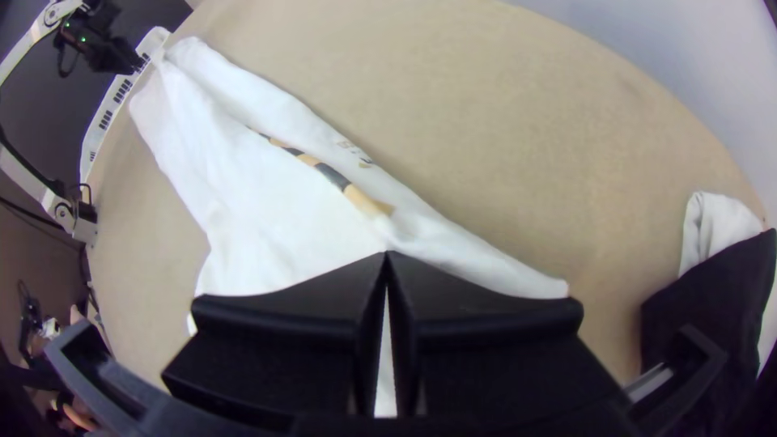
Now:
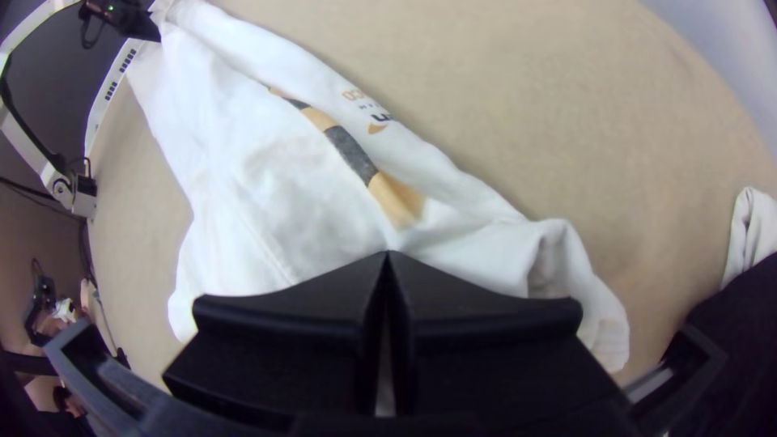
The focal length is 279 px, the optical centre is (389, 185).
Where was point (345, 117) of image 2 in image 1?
[337, 160]
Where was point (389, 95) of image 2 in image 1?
[374, 143]
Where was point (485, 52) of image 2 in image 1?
[451, 104]
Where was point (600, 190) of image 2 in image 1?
[547, 210]
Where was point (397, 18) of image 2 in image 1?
[380, 75]
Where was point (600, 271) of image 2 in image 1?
[553, 274]
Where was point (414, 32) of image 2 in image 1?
[394, 89]
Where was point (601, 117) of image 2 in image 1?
[549, 151]
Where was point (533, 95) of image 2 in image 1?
[490, 138]
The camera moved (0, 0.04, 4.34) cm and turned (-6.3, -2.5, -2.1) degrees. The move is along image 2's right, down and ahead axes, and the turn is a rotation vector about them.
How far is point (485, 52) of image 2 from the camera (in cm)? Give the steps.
In image 1: (451, 104)
Lens distortion: too large to triangulate
Depth ~ 15.3 cm
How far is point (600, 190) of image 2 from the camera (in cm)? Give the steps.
In image 1: (547, 210)
Lens distortion: too large to triangulate
Depth ~ 11.8 cm
